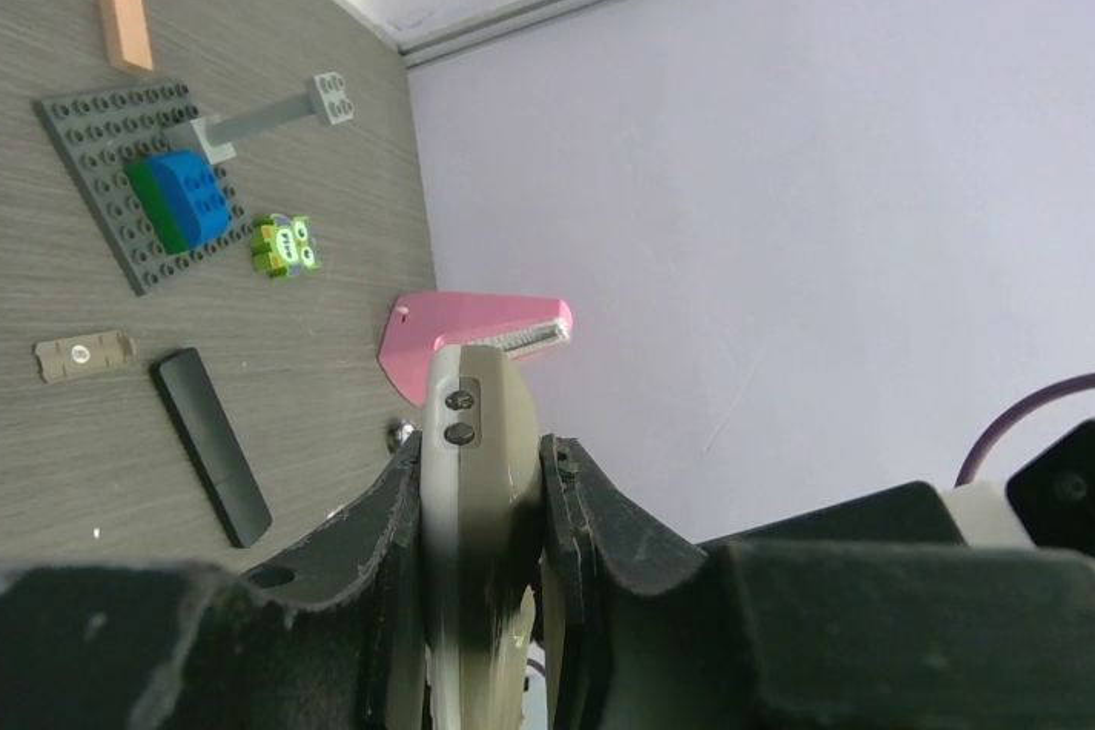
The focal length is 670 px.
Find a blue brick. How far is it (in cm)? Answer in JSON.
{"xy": [180, 169], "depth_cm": 43.8}
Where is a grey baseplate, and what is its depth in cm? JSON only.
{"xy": [103, 123], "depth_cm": 43.1}
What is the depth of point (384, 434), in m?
0.71
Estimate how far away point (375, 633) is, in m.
0.07
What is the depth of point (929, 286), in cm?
73.2
